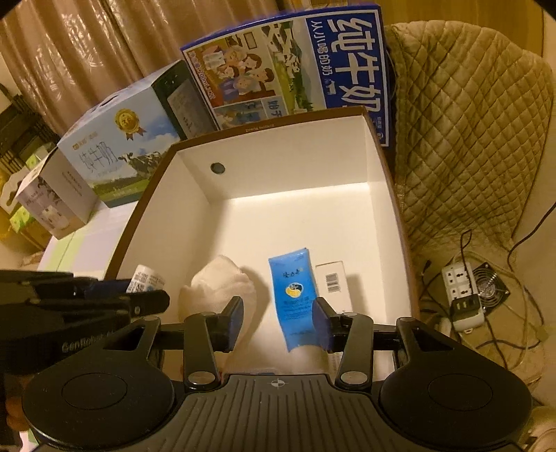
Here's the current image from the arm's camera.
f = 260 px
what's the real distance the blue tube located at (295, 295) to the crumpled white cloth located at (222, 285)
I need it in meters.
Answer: 0.07
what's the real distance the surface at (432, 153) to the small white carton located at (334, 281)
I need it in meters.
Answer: 0.33
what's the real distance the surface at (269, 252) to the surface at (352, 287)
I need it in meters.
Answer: 0.11
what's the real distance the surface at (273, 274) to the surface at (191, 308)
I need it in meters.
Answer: 0.10
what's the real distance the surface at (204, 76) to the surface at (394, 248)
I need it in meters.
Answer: 0.35
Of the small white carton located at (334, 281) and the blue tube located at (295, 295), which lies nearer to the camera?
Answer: small white carton
